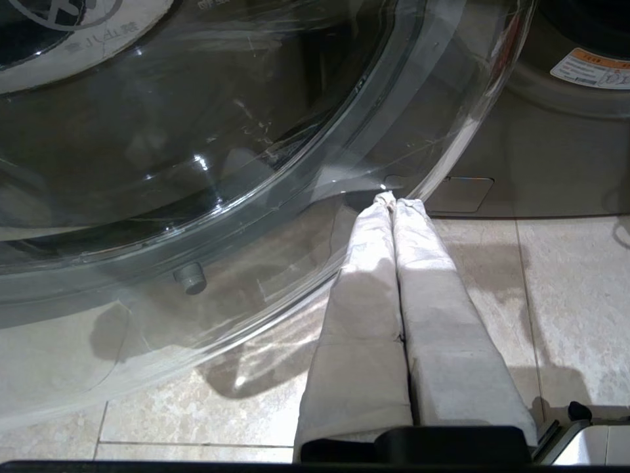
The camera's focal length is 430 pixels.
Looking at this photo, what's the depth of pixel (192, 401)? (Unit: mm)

692 mm

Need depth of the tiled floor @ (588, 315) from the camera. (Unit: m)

0.688 m

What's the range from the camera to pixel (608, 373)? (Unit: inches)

25.4 in

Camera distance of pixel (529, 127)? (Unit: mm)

537 mm

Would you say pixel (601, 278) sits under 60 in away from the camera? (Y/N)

Y

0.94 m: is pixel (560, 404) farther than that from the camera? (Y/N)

N

